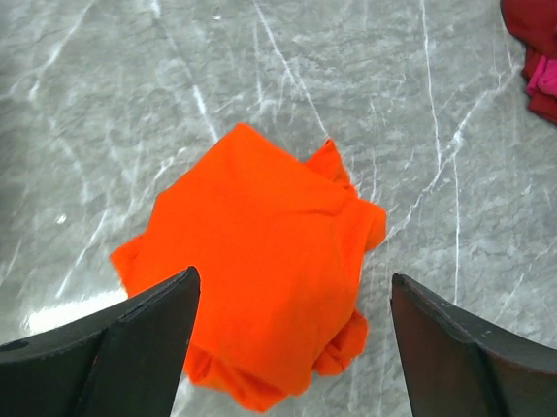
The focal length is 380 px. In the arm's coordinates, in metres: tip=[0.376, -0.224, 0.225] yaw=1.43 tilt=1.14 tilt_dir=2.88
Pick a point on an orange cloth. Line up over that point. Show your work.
Orange cloth: at (275, 230)
Spot straight below the gripper: (256, 301)
Error right in the image ≈ 0.013 m
Error up in the image ≈ 0.055 m
Image right, in the arm's axes = (cos(yaw), sin(yaw)) = (cos(1.43), sin(1.43)) = (0.140, 0.990)
Image up, in the arm's axes = (-sin(yaw), cos(yaw)) = (-0.990, 0.140)
Move = error right · image right + error up · image up = 0.013 · (0.140, 0.990) + 0.055 · (-0.990, 0.140) = (-0.053, 0.021) m
Goal = tip + move = (0.376, -0.224) + (-0.053, 0.021) = (0.323, -0.203) m
Length of the move = √((-0.053)² + 0.021²) = 0.057 m
Lined up before the move (within 0.02 m)? 0.057 ≥ 0.02, so no
